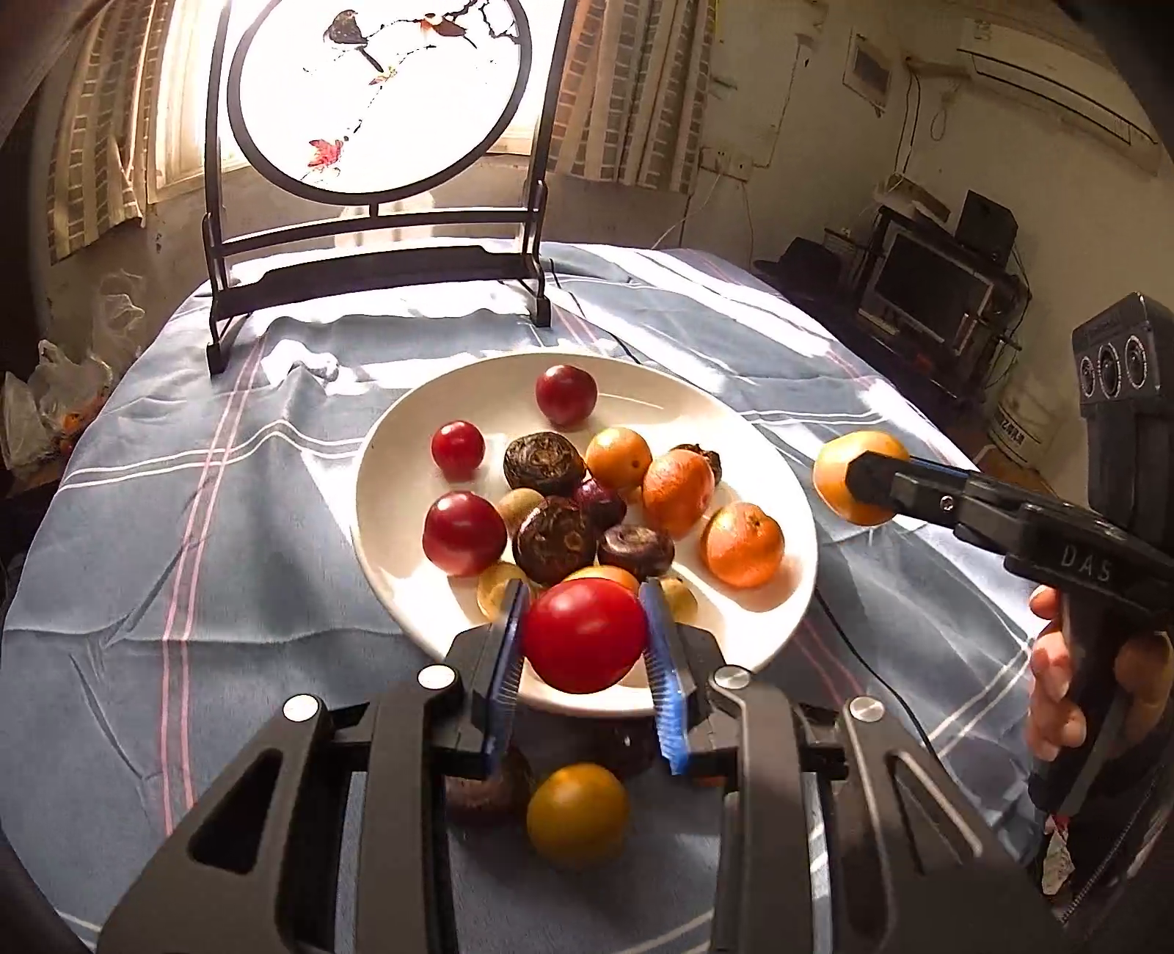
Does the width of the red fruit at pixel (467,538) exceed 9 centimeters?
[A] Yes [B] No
[B] No
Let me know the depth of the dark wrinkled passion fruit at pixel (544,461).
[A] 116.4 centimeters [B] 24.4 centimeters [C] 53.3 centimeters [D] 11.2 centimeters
[B] 24.4 centimeters
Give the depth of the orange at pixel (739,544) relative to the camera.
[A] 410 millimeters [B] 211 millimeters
[B] 211 millimeters
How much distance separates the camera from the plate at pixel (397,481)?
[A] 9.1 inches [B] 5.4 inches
[A] 9.1 inches
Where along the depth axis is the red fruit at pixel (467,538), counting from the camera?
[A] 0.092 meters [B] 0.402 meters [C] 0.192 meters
[C] 0.192 meters
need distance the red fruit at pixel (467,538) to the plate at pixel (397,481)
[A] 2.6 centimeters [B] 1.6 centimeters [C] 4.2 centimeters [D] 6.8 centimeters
[D] 6.8 centimeters
